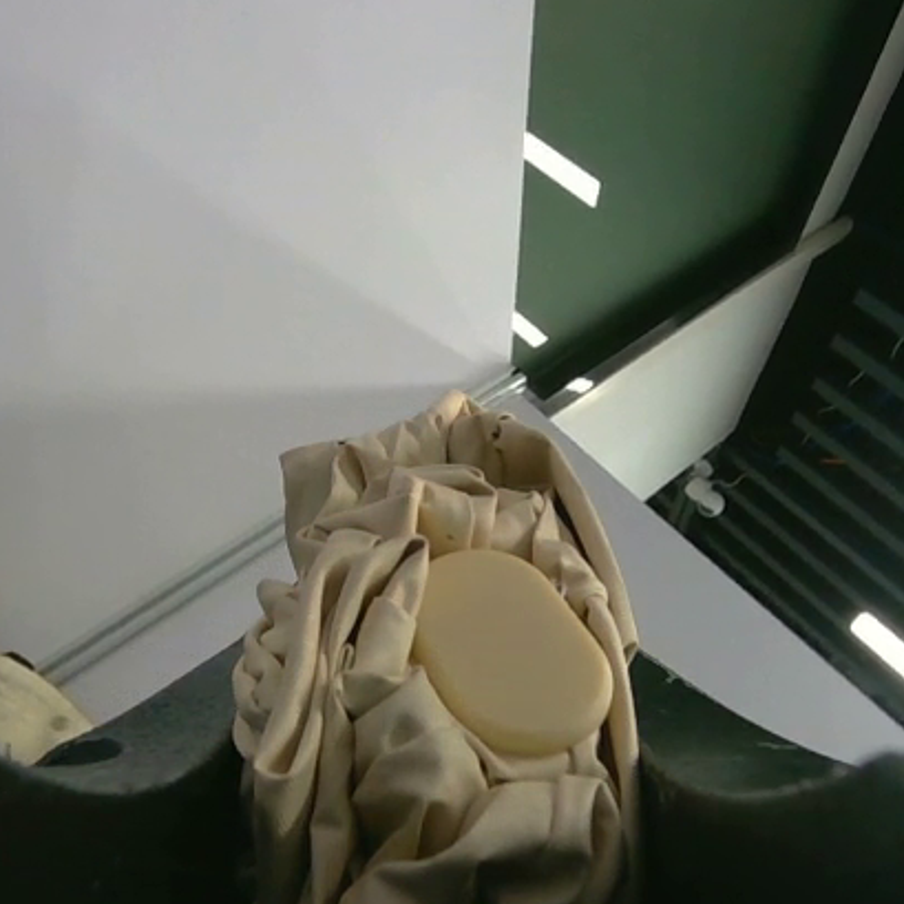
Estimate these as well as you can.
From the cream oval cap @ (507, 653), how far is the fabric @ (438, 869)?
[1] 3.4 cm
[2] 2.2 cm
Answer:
[2]
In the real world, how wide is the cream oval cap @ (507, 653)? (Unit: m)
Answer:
0.024 m
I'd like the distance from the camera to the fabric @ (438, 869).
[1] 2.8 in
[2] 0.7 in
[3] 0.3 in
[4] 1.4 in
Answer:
[1]
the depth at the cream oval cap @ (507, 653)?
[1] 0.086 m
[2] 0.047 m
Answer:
[1]
